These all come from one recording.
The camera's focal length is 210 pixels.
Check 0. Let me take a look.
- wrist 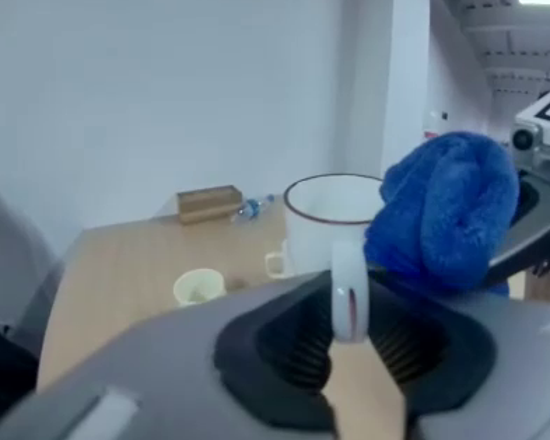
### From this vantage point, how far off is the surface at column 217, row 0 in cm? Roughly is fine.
54 centimeters

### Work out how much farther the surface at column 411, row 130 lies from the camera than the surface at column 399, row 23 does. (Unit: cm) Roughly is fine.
35 centimeters

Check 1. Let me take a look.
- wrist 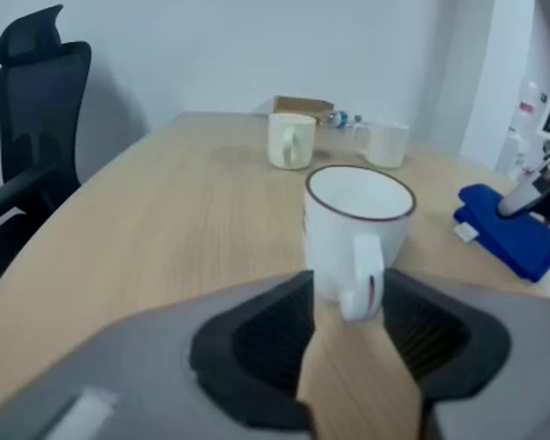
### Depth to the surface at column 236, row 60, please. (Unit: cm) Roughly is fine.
69 centimeters

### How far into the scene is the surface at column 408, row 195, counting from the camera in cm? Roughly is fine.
12 centimeters

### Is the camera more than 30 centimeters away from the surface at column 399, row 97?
yes

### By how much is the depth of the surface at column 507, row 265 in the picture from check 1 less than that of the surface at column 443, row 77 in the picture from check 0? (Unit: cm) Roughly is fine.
129 centimeters

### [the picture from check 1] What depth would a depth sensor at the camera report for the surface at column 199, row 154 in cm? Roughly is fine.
42 centimeters

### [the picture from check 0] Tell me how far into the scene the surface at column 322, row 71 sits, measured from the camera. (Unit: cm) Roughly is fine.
85 centimeters

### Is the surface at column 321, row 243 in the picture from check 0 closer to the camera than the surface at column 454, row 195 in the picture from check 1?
yes

